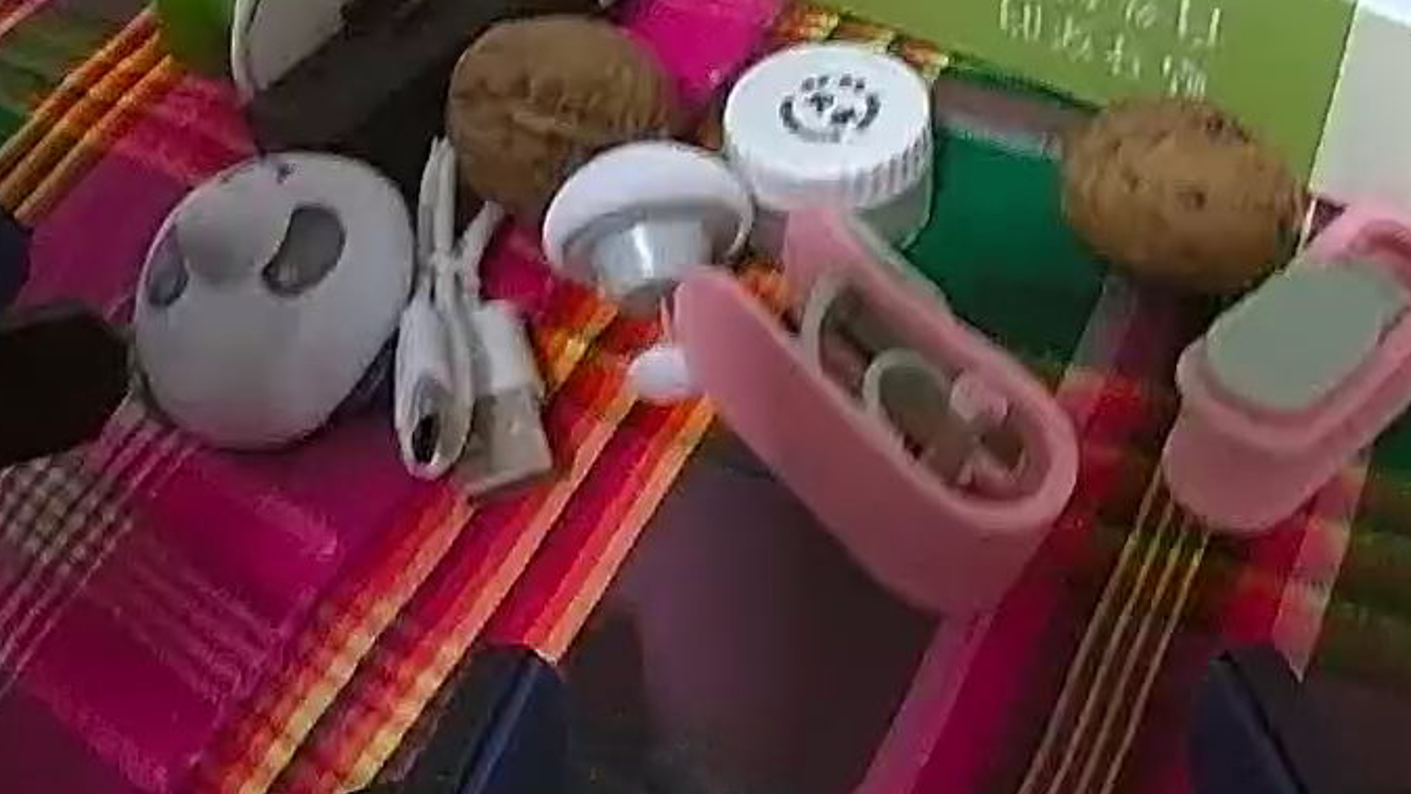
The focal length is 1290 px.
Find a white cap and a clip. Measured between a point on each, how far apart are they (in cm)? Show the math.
White cap: at (821, 126), depth ≈ 16.2 cm
Clip: at (901, 428), depth ≈ 13.5 cm
Difference in the image plane ≈ 3.8 cm
Depth difference = 16.2 − 13.5 = 2.7 cm
Total distance = √(difference in the image plane² + depth difference²) = √(3.8² + 2.7²) = 4.7 cm
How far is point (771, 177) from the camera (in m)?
0.16
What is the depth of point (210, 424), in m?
0.15
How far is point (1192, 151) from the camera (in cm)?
15.1
